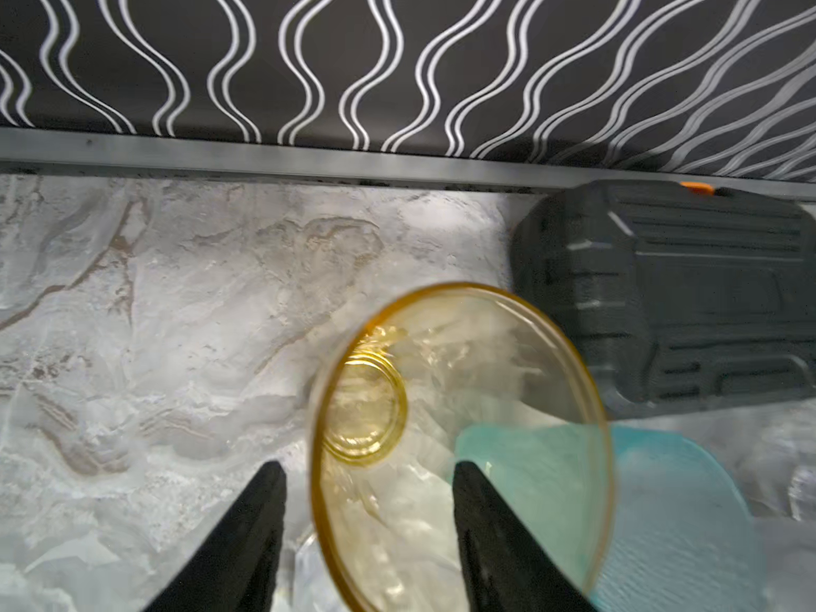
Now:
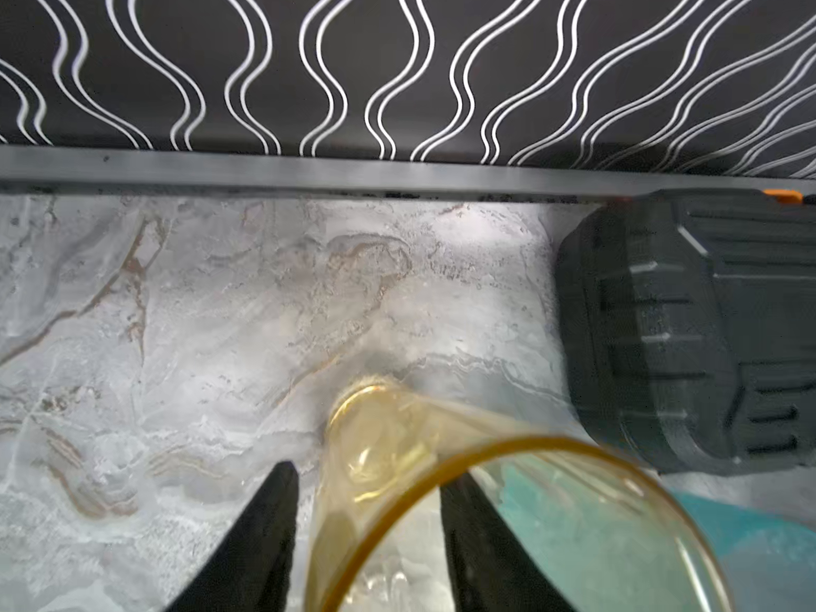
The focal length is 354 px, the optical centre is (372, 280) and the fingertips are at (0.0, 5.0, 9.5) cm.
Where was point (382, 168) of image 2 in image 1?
[355, 158]
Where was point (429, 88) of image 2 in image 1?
[397, 85]
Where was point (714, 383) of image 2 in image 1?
[634, 342]
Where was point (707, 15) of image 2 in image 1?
[633, 29]
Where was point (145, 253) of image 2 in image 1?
[131, 232]
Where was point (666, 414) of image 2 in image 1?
[595, 367]
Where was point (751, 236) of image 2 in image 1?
[668, 220]
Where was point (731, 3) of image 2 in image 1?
[653, 20]
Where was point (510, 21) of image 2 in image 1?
[469, 28]
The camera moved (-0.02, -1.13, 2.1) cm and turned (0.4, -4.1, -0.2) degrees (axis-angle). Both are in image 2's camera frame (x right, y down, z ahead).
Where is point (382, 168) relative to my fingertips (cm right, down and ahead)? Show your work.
Match in image 1: (355, 158)
Lens distortion: small
Corrected for the turn = (355, 158) rotated by (-0.4, 4.1, 0.2) degrees = (381, 161)
Disparity in y = 161 - 168 = -7 px, too small to triangulate
Depth ~ 24.9 cm
Right of the camera ~ 0.7 cm
Down from the camera ~ -7.3 cm
From the fingertips = (right, down, depth) - fingertips = (0.7, -7.3, 24.9) - (0.0, 5.0, 9.5) = (0.7, -12.3, 15.4) cm
Between the fingers? no
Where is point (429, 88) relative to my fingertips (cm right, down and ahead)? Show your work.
Match in image 1: (397, 85)
Lens distortion: small
Corrected for the turn = (397, 85) rotated by (-0.4, 4.1, 0.2) degrees = (423, 87)
Disparity in x = 423 - 429 = -6 px, too small to triangulate
Depth ~ 20.6 cm
Right of the camera ~ 3.3 cm
Down from the camera ~ -10.5 cm
From the fingertips = (right, down, depth) - fingertips = (3.3, -10.5, 20.6) - (0.0, 5.0, 9.5) = (3.3, -15.5, 11.1) cm
Between the fingers? no
